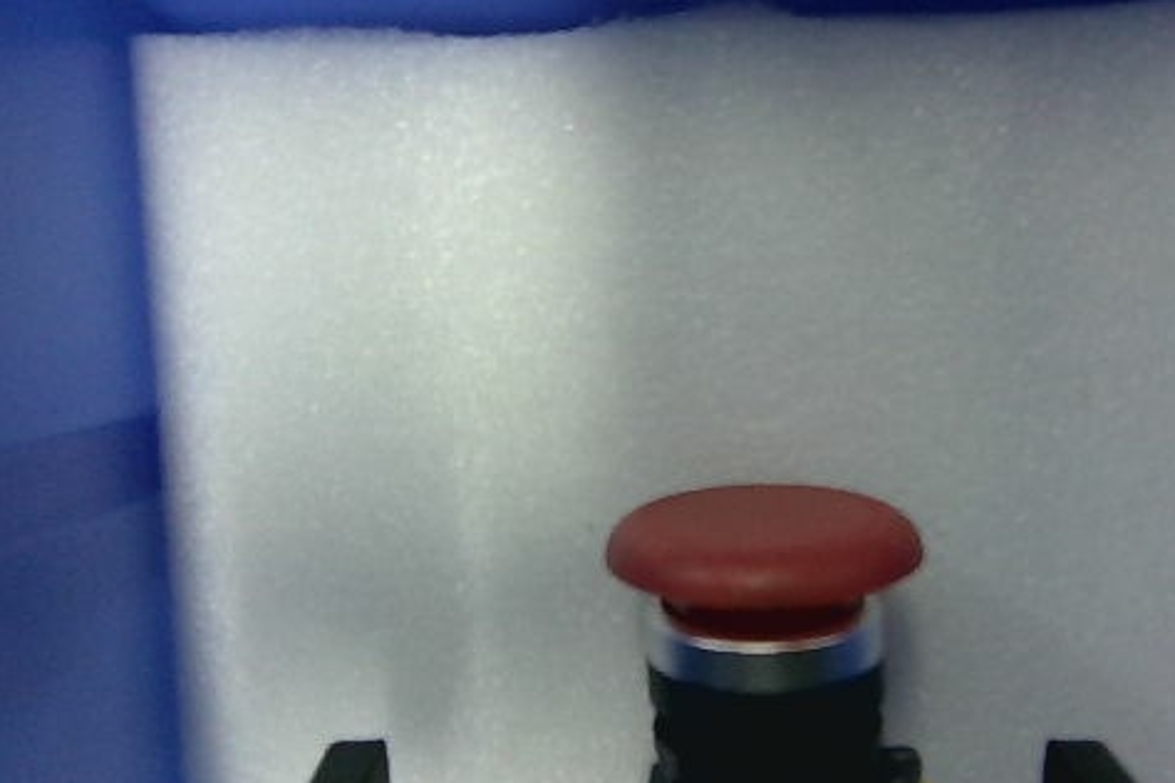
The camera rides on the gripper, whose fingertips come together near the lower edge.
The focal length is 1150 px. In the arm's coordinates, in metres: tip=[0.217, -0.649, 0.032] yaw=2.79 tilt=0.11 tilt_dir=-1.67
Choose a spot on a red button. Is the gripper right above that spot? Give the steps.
Red button: at (762, 628)
Going straight down, the gripper lands at: (727, 770)
Error right in the image ~ 0.004 m
Error up in the image ~ 0.027 m
Image right, in the arm's axes = (cos(yaw), sin(yaw)) = (cos(2.79), sin(2.79)) = (-0.939, 0.344)
Image up, in the arm's axes = (-sin(yaw), cos(yaw)) = (-0.344, -0.939)
Move = error right * image right + error up * image up = 0.004 * (-0.939, 0.344) + 0.027 * (-0.344, -0.939) = (-0.013, -0.024) m
Goal = tip + move = (0.217, -0.649) + (-0.013, -0.024) = (0.204, -0.673) m
Length of the move = sqrt((-0.013)**2 + (-0.024)**2) = 0.027 m
Lined up (within 0.02 m)? 0.027 >= 0.02, so no
